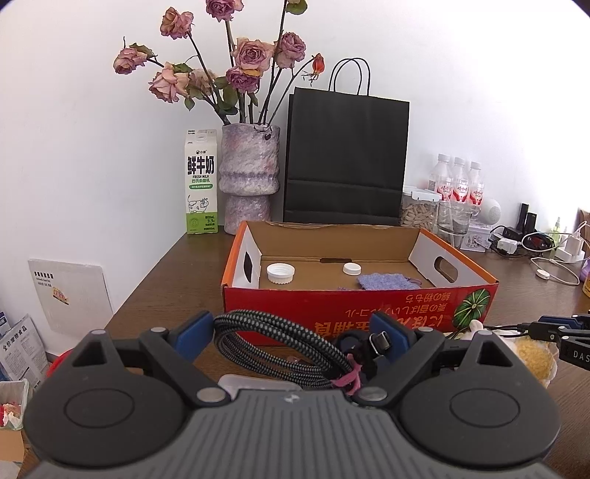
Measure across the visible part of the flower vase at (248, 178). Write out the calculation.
Real span ≈ 12.3 cm
Edge pixels: (218, 178), (277, 179)
Span in pixels = √((277 − 218)² + (179 − 178)²) = 59 px
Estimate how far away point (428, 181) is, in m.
0.64
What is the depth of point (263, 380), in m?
0.21
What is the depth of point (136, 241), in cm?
68.3
